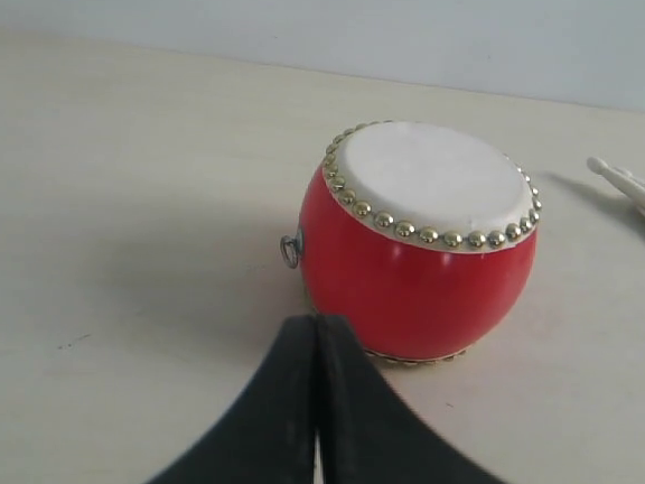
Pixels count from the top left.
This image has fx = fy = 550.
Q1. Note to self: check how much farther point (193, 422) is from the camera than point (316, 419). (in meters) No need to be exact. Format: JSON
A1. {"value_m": 0.18}

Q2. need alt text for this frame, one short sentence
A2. A small red drum with a white top sits on a pale surface.

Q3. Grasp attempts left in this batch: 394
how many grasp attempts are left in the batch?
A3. There are 394 grasp attempts left.

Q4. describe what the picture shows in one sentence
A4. A red drum with a white head, gold studs and a metal ring on its side sits on a pale tabletop, with dark gripper fingers in the foreground and part of a pale stick-like object at the right edge.

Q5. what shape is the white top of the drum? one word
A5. Round

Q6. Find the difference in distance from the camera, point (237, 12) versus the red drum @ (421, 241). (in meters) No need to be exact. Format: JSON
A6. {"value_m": 0.34}

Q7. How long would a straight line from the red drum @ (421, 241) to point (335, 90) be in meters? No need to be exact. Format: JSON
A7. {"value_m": 0.39}

